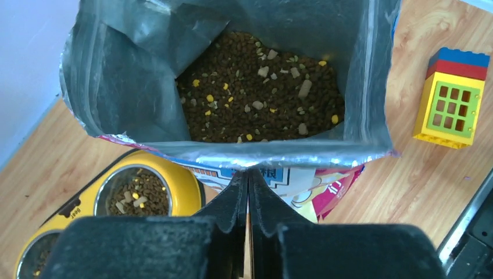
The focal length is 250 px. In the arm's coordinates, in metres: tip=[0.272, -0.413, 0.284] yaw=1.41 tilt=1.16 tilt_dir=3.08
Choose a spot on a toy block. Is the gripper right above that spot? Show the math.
Toy block: at (454, 55)
Going straight down, the gripper lands at: (284, 194)
Gap right in the picture ≈ 0.255 m
Gap up in the picture ≈ 0.196 m
Picture right, in the arm's axes = (cos(yaw), sin(yaw)) = (cos(1.41), sin(1.41)) = (0.160, 0.987)
Picture up, in the arm's axes = (-sin(yaw), cos(yaw)) = (-0.987, 0.160)
Move = gap right * picture right + gap up * picture up = 0.255 * (0.160, 0.987) + 0.196 * (-0.987, 0.160) = (-0.153, 0.283) m
Goal = tip + move = (0.272, -0.413) + (-0.153, 0.283) = (0.119, -0.130) m
Length of the move = sqrt((-0.153)^2 + 0.283^2) = 0.322 m
Lined up (within 0.02 m)? 0.322 >= 0.02, so no
